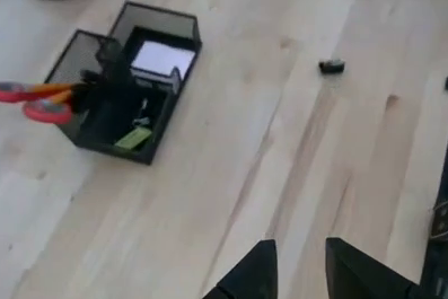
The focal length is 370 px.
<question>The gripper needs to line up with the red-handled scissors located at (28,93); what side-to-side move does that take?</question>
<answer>9.1 inches left</answer>
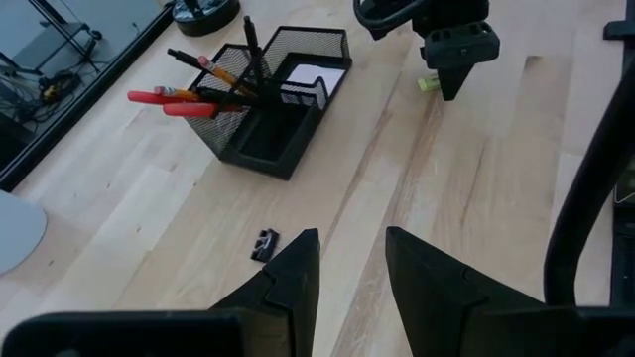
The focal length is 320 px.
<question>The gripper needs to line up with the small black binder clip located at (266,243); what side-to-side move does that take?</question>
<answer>2.6 inches left</answer>
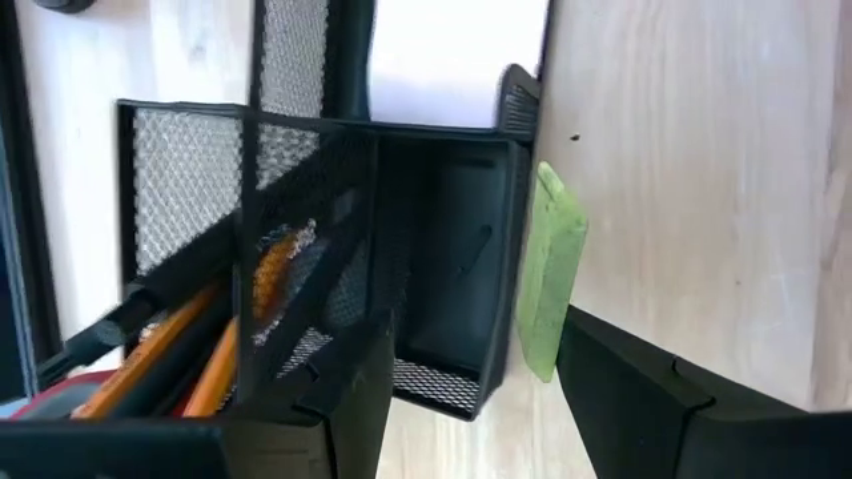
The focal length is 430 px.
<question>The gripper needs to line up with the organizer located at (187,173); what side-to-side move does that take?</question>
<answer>3.1 inches left</answer>
